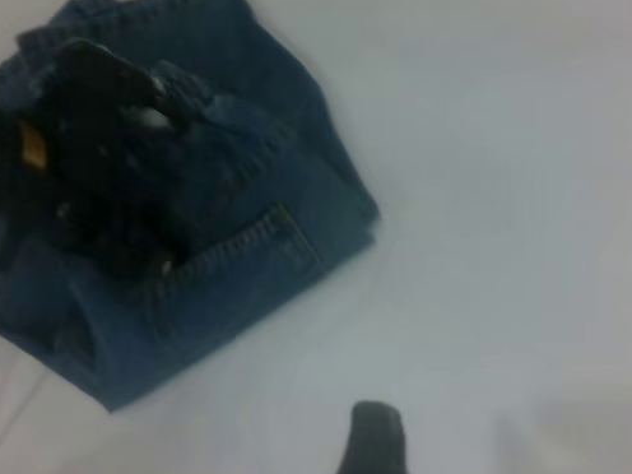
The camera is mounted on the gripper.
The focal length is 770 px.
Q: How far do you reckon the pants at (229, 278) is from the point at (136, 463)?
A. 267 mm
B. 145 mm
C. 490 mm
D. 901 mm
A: B
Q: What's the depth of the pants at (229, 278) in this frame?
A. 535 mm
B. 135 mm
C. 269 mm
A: A
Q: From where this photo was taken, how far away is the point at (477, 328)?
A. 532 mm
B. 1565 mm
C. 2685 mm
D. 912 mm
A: A
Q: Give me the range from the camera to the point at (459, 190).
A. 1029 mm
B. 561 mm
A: B
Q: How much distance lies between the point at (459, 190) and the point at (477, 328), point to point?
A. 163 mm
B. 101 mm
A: B
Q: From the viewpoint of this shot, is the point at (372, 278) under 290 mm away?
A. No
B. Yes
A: A
